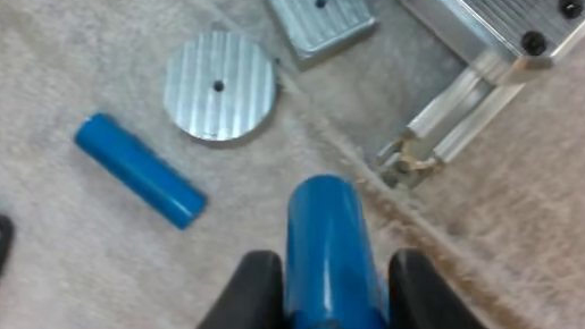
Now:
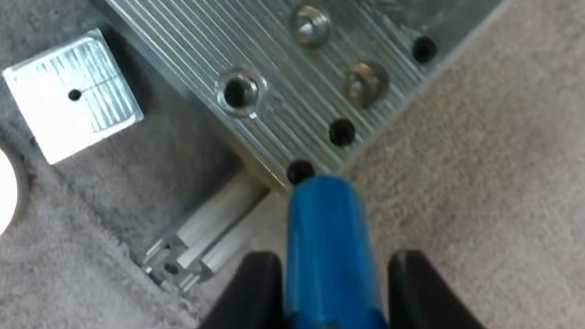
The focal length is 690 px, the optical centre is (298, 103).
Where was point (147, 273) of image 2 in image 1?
[379, 175]
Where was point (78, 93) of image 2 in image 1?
[323, 1]
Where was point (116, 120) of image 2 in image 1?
[355, 23]
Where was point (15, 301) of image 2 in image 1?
[264, 200]
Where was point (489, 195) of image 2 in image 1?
out of view
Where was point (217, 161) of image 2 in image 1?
[438, 78]
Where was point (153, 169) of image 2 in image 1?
[381, 85]
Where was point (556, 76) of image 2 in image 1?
out of view
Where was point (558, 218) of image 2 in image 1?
out of view
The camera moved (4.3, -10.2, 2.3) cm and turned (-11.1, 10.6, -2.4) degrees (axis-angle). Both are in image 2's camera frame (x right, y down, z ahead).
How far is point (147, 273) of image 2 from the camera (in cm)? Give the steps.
Match in image 1: (379, 175)
Lens distortion: small
Without the rotation = (379, 175) rotated by (11.1, -10.6, 2.4) degrees = (250, 41)
Parallax in y = 41 − 273 = -232 px
Pixels from centre = 41 − 103 = -62 px
Depth = (focal length × move down − pixels from centre × move ahead) ÷ parallax = (690 × (-10.2) − (-62) × 2.3) ÷ (-232) = (-7038 − (-142.6)) ÷ (-232) = -6895.4 ÷ (-232) = 29.7 cm
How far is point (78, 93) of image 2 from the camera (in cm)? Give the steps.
Match in image 1: (323, 1)
Lens distortion: small
Without the rotation = (323, 1) rotated by (11.1, -10.6, 2.4) degrees = (200, -145)
Parallax in y = -145 − 93 = -238 px
Pixels from centre = -145 − 103 = -248 px
Depth = (focal length × move down − pixels from centre × move ahead) ÷ parallax = (690 × (-10.2) − (-248) × 2.3) ÷ (-238) = (-7038 − (-570.4)) ÷ (-238) = -6467.6 ÷ (-238) = 27.2 cm
